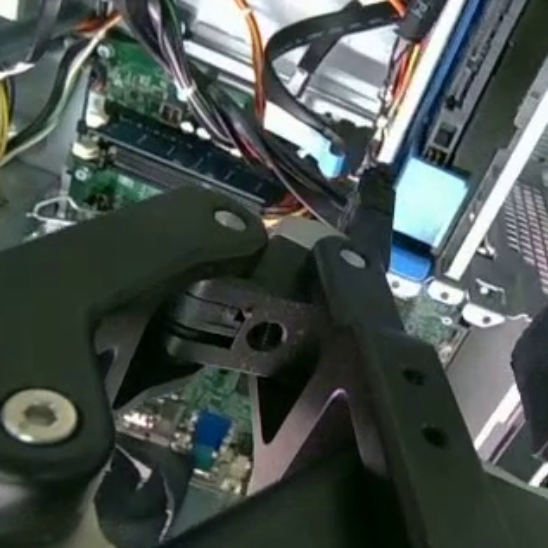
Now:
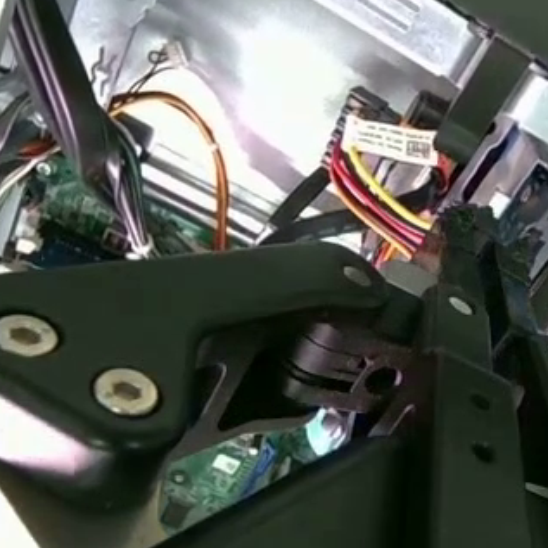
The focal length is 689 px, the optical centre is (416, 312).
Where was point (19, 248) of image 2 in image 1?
[90, 123]
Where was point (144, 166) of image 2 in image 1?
[190, 41]
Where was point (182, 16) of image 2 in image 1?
out of view
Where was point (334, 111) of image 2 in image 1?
out of view
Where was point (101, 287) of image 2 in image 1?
on the gripper
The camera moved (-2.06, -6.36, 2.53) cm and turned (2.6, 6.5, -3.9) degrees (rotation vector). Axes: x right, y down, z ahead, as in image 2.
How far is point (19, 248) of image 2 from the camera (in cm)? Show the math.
Match in image 1: (90, 123)
Lens distortion: small
Corrected for the turn = (90, 123) rotated by (-2.6, -6.5, 3.9) degrees = (7, 120)
Parallax in y = 120 - 248 = -128 px
Pixels from centre = 120 - 312 = -192 px
Depth = (focal length * move down - pixels from centre * move ahead) / parallax = (689 * (-6.36) - (-192) * 2.53) / (-128) = (-4382.04 - (-485.76)) / (-128) = -3896.28 / (-128) = 30.4 cm
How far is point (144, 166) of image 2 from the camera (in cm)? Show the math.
Match in image 1: (190, 41)
Lens distortion: small
Corrected for the turn = (190, 41) rotated by (-2.6, -6.5, 3.9) degrees = (123, 48)
Parallax in y = 48 - 166 = -118 px
Pixels from centre = 48 - 312 = -264 px
Depth = (focal length * move down - pixels from centre * move ahead) / parallax = (689 * (-6.36) - (-264) * 2.53) / (-118) = (-4382.04 - (-667.92)) / (-118) = -3714.12 / (-118) = 31.5 cm
